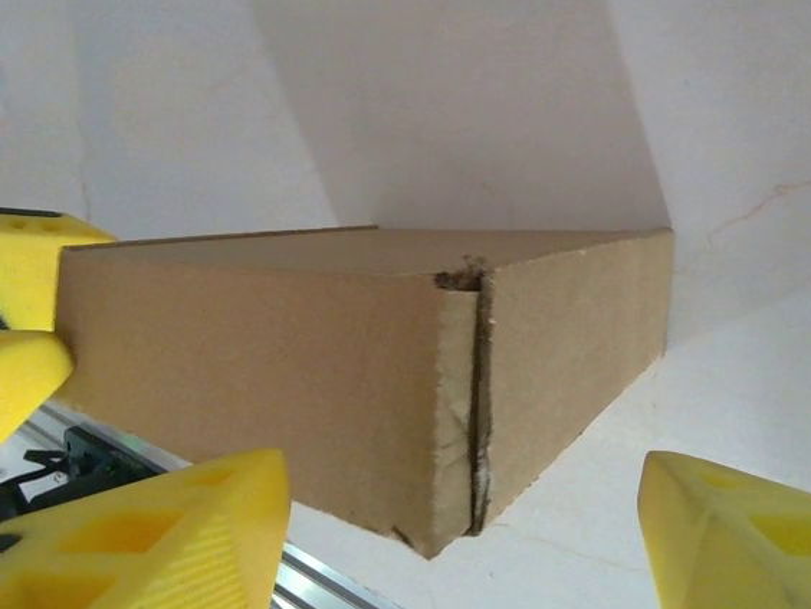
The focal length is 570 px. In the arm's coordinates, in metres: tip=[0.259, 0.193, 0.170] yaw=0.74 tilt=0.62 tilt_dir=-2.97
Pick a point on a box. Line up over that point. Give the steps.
Box: pixel (420, 369)
Spot straight below the gripper: (500, 448)
Gap right in the picture ~ -0.008 m
Gap up in the picture ~ 0.018 m
Picture right, in the arm's axes = (cos(yaw), sin(yaw)) = (cos(0.74), sin(0.74)) = (0.738, 0.674)
Picture up, in the arm's axes = (-sin(yaw), cos(yaw)) = (-0.674, 0.738)
Move = gap right * picture right + gap up * picture up = -0.008 * (0.738, 0.674) + 0.018 * (-0.674, 0.738) = (-0.018, 0.008) m
Goal = tip + move = (0.259, 0.193) + (-0.018, 0.008) = (0.241, 0.201) m
Length of the move = sqrt((-0.018)**2 + 0.008**2) = 0.01970 m
Lined up to begin with (within 0.02 m)? 0.01970 < 0.02, so yes
